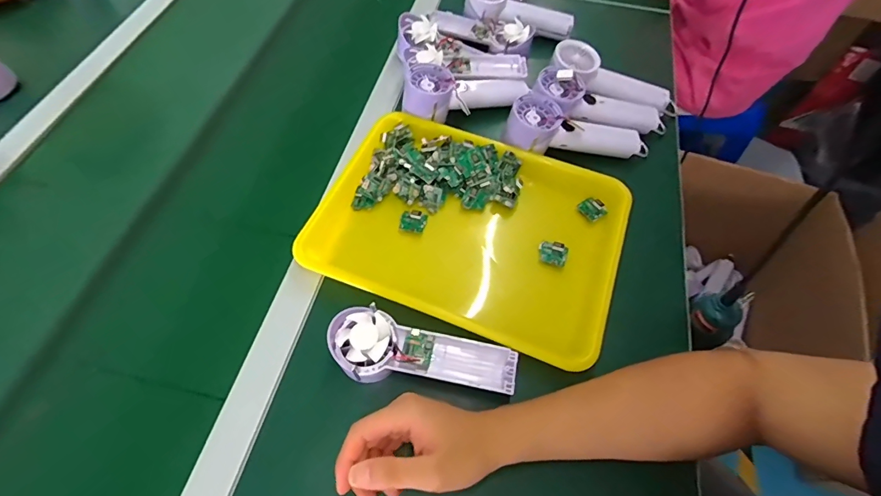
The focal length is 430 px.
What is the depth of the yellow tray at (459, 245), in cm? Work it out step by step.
Edge pixels: (308, 218), (604, 334)
Physical size ≈ 37.7 cm
Size in pixels = √((604 - 308)² + (334 - 218)²) = 318 px
Depth = focal length × physical size / size in pixels = 430 × 37.7 / 318 = 51.0 cm
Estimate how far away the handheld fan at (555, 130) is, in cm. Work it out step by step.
Edge pixels: (510, 111), (645, 157)
Physical size ≈ 18.8 cm
Size in pixels = √((645 - 510)² + (157 - 111)²) = 143 px
Depth = focal length × physical size / size in pixels = 430 × 18.8 / 143 = 56.5 cm
